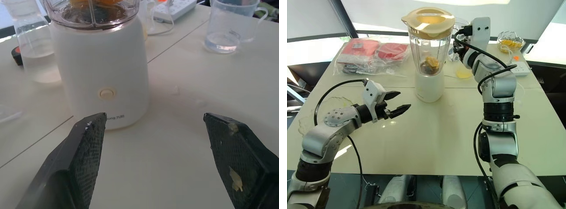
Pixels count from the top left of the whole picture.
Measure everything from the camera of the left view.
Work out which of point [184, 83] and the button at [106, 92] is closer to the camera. the button at [106, 92]
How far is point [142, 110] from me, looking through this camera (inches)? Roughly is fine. 11 in
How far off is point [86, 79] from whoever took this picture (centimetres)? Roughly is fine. 21 cm
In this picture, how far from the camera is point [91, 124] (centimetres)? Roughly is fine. 8 cm
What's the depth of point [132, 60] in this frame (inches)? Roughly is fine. 8 in
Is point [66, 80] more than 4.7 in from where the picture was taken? yes
